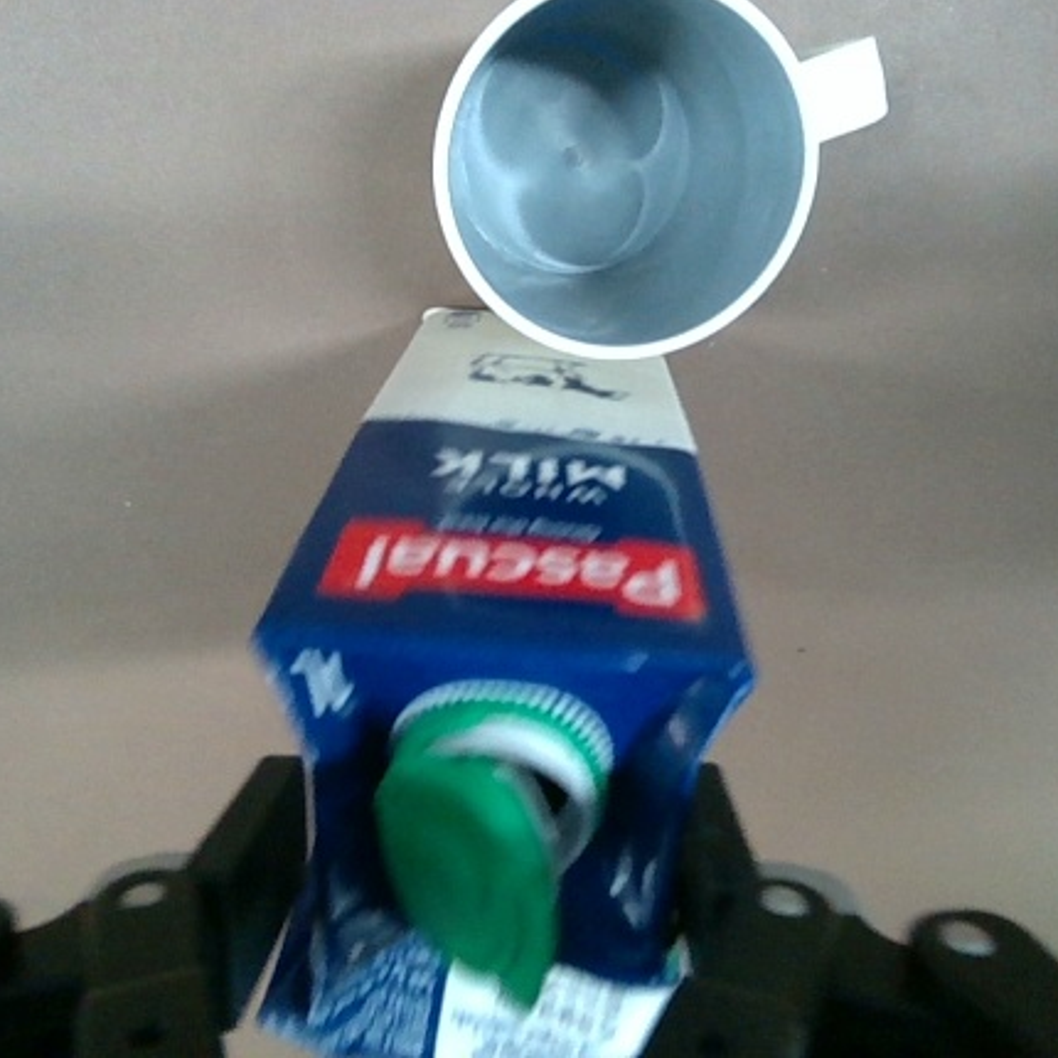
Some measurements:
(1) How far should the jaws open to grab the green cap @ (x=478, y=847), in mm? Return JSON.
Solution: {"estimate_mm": 27}
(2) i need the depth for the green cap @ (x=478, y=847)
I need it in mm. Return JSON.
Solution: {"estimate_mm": 117}
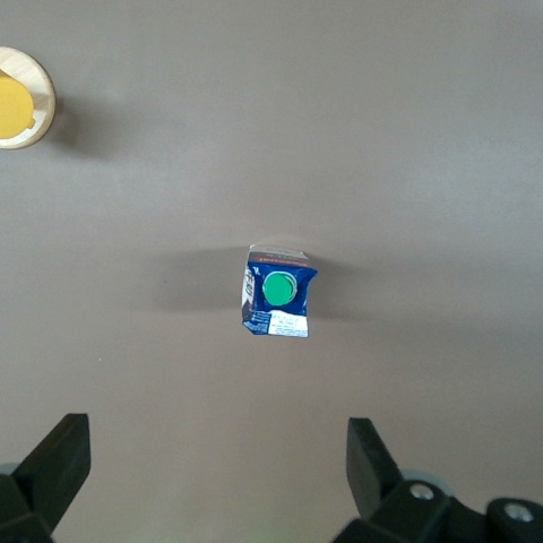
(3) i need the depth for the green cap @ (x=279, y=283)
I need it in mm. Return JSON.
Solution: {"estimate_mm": 424}
